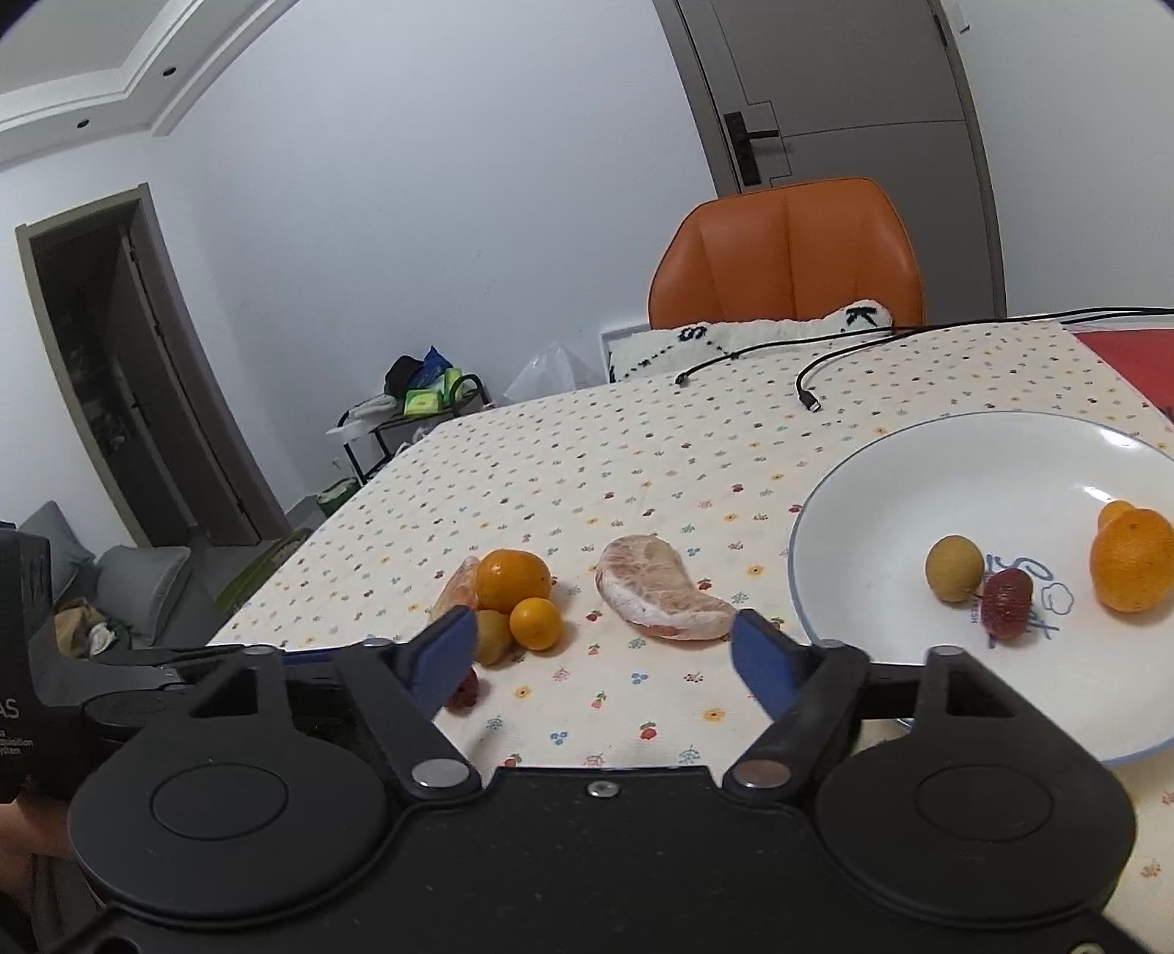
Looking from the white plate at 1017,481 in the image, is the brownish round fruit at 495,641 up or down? down
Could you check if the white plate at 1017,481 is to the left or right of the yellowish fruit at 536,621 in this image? right
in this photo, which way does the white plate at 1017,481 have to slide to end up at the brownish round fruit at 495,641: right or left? left
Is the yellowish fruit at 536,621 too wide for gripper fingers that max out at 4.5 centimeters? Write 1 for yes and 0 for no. 0
